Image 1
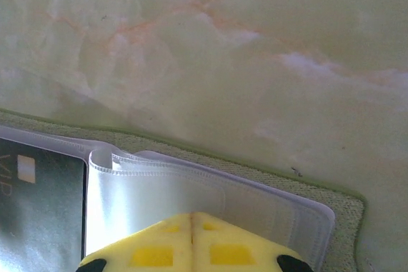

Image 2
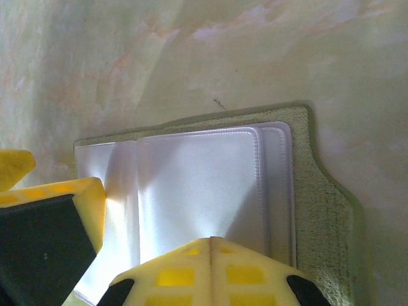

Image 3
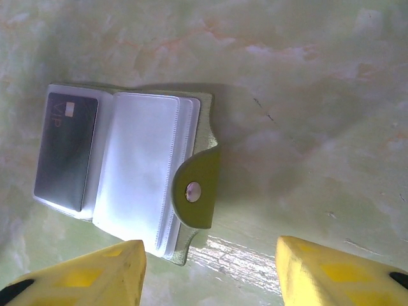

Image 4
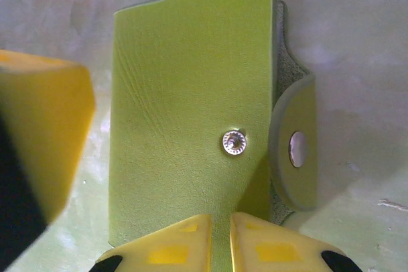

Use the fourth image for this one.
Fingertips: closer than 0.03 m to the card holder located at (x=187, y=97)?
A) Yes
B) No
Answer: B) No
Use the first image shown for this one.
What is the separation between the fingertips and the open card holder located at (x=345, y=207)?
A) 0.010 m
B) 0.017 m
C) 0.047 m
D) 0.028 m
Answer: C) 0.047 m
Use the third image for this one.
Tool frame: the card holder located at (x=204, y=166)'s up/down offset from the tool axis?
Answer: Up: 0.012 m
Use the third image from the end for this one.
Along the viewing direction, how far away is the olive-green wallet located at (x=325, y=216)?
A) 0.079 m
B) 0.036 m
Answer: A) 0.079 m
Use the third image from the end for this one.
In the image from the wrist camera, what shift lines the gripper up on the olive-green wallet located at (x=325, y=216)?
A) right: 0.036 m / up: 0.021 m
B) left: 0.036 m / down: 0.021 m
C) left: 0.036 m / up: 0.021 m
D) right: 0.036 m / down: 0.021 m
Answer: A) right: 0.036 m / up: 0.021 m
